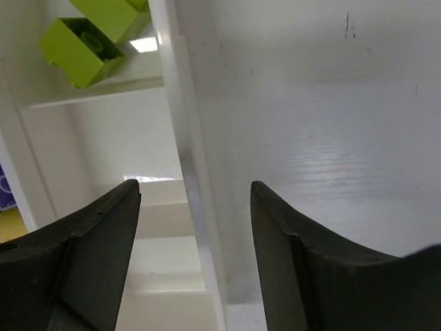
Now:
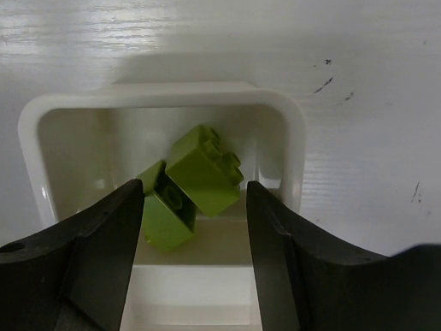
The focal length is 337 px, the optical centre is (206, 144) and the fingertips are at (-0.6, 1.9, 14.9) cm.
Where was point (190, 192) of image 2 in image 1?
[101, 24]
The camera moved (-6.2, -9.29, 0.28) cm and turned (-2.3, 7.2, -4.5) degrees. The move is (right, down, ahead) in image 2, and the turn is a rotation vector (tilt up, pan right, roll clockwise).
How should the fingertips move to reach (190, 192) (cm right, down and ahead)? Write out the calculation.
Same point in image 1: (101, 24)
Lens distortion: small
Corrected for the turn = (101, 24) rotated by (2.3, -7.2, 4.5) degrees = (61, -8)
Shift in y = -8 − 192 = -200 px
Pixels from centre = -8 − 144 = -152 px
Depth = (focal length × move down − pixels from centre × move ahead) / shift = (337 × (-9.29) − (-152) × 0.28) / (-200) = (-3130.73 − (-42.56)) / (-200) = -3088.17 / (-200) = 15.4 cm
Right of the camera = (x − centre x) × depth / focal length = (190 − 206) × 15.4 / 337 = -0.7 cm
Down from the camera = (y − centre y) × depth / focal length = (192 − 144) × 15.4 / 337 = 2.2 cm
From the fingertips = (right, down, depth) − fingertips = (-0.7, 2.2, 15.4) − (-0.6, 1.9, 14.9) = (-0.1, 0.3, 0.5) cm
Is that point where the fingertips would close? yes
